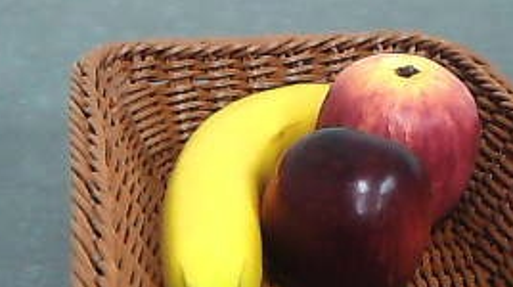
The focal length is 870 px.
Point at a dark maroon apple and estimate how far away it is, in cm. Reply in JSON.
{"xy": [349, 192], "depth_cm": 30.1}
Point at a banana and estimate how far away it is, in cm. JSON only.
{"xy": [228, 155], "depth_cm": 34.7}
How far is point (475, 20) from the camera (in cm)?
66.9
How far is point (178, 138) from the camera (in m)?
0.428
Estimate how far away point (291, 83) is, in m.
0.432
